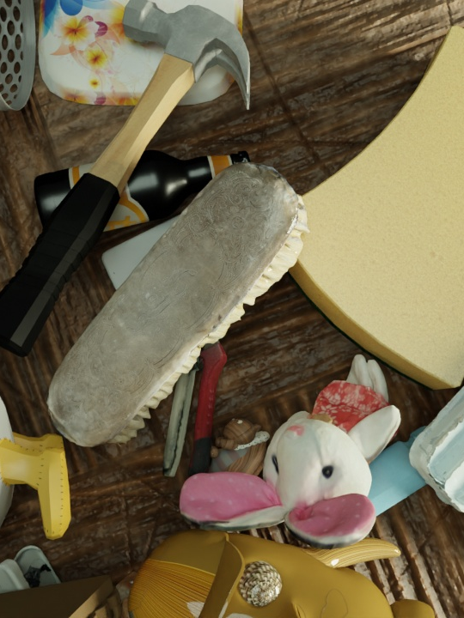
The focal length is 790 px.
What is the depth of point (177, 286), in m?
0.591
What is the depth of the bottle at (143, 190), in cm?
67.3
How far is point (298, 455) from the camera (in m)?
0.554
